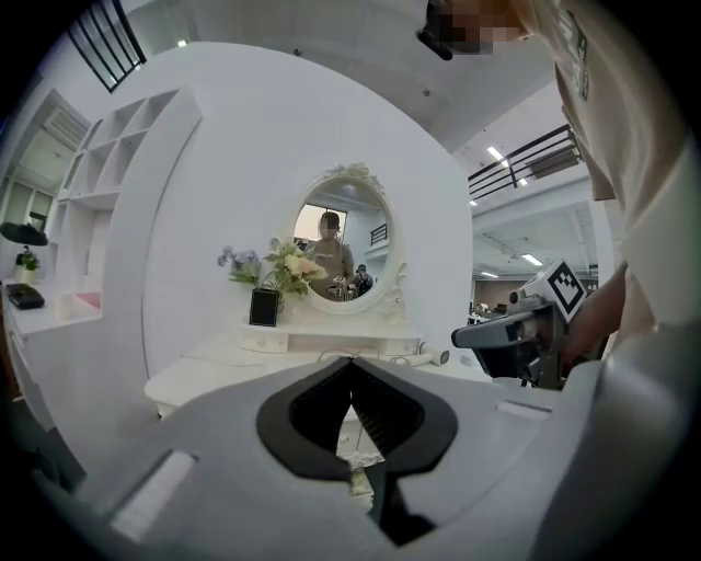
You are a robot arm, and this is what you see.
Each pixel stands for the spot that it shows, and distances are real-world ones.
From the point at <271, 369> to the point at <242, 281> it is 32.5 cm.
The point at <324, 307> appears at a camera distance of 68.6 cm.
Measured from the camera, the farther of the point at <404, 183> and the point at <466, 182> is the point at <466, 182>.
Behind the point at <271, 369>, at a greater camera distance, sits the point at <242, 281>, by 11.9 cm.
